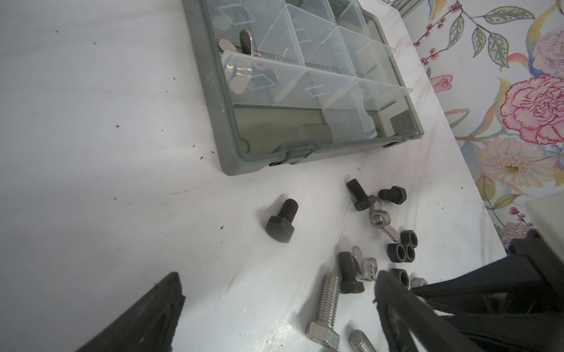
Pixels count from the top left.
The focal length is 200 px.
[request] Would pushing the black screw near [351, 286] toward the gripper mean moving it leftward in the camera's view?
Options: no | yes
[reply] yes
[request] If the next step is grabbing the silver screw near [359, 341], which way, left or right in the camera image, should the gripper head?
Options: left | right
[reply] right
